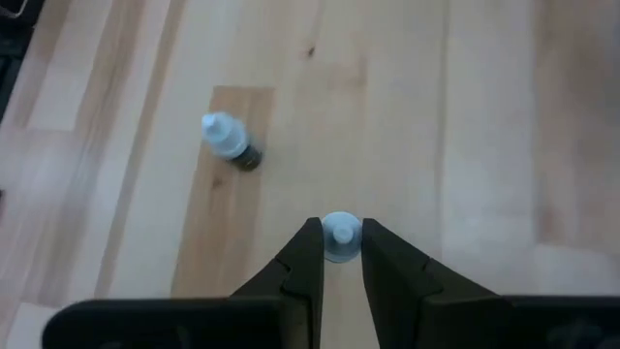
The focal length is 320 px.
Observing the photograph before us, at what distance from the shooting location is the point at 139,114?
7.56 inches

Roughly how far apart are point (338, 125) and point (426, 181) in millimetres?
55

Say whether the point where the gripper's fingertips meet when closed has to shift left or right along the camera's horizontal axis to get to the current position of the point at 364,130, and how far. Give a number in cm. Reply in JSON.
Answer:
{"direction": "right", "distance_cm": 1.9}

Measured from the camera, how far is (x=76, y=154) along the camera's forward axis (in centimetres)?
19.1

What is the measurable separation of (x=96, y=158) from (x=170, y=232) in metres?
0.07

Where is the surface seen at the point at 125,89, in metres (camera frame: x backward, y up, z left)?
(-0.198, 0.055, 0.117)

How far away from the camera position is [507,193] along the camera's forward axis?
0.507 feet

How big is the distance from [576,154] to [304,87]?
5.66 inches

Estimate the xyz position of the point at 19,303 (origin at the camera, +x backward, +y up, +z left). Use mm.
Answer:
(-174, -71, 161)

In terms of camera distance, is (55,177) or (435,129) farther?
(55,177)

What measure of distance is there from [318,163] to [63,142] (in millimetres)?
161

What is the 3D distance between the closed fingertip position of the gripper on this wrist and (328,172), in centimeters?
6.3

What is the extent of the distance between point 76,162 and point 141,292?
91mm

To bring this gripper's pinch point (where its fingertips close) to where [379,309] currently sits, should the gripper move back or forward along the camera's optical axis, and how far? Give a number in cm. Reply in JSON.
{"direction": "back", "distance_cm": 2.6}

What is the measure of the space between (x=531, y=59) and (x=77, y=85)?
10.76 inches

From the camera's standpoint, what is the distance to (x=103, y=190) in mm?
183

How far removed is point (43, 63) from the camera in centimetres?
21.1

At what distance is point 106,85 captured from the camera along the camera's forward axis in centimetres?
20.0

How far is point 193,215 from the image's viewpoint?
6.81 inches

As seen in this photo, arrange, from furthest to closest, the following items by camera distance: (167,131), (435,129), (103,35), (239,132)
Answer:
(103,35) → (167,131) → (435,129) → (239,132)

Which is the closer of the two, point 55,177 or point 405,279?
point 405,279

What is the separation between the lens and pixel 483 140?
0.531 feet

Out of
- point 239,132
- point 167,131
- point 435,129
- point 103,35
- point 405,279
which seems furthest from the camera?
point 103,35

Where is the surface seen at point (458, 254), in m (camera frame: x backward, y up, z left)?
(-0.151, -0.037, -0.071)

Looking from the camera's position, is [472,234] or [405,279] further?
[472,234]

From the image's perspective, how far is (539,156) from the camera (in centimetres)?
15.7

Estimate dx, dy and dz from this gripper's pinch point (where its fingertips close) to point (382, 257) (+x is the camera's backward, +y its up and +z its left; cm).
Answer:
(3.0, -0.2, -0.7)
